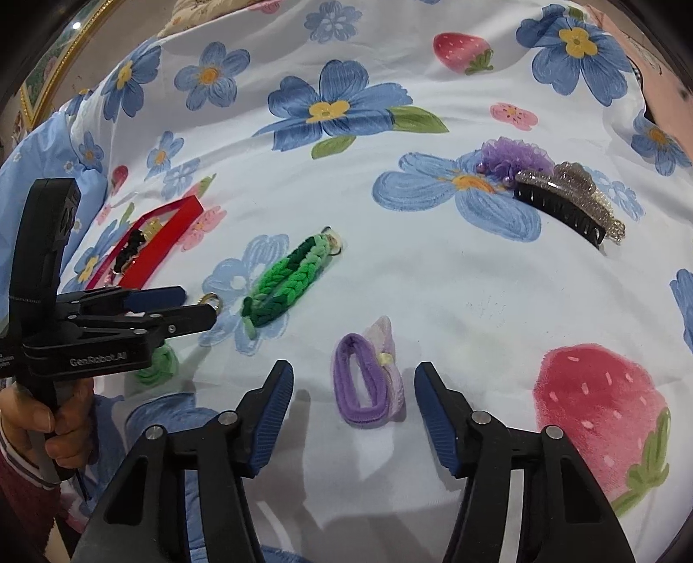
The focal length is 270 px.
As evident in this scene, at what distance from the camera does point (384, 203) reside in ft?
0.68

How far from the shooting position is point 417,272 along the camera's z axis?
0.524 feet

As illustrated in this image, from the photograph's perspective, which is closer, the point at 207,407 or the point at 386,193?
the point at 207,407

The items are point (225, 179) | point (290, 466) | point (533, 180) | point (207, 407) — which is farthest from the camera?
point (225, 179)

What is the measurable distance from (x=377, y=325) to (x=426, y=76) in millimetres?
474

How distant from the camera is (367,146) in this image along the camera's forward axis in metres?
0.29

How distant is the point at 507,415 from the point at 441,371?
3.9 centimetres

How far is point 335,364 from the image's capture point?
133 millimetres

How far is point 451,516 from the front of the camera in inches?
2.96

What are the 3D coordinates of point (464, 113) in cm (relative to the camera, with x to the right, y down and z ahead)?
(16.8, -27.4, 30.3)

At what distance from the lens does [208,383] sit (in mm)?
146

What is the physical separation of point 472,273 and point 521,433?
0.10 m

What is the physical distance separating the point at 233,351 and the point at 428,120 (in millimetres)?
371

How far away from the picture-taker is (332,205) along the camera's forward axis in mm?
223

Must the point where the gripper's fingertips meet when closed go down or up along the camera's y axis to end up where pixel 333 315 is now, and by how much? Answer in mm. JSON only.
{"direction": "up", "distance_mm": 25}

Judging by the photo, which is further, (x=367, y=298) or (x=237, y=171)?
(x=237, y=171)

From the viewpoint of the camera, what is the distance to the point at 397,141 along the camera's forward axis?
286 mm

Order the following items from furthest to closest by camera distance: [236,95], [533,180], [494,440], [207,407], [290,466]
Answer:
1. [236,95]
2. [533,180]
3. [207,407]
4. [290,466]
5. [494,440]

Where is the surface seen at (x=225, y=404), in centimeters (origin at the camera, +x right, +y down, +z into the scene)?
(-7.3, 6.2, 13.3)

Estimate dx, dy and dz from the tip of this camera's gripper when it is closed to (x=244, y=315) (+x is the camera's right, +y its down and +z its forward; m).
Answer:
(-0.072, -0.024, 0.037)

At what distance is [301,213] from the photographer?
0.23 m

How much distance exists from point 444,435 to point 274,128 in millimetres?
498

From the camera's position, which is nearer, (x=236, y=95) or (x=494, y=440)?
(x=494, y=440)

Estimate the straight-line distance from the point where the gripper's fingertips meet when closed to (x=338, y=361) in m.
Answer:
0.009

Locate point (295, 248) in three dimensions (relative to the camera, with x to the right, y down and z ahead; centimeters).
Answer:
(-4.1, -3.5, 19.0)

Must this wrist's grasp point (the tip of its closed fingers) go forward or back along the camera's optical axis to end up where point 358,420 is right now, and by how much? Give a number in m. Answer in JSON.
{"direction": "back", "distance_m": 0.021}

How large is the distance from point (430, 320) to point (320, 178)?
0.20 m
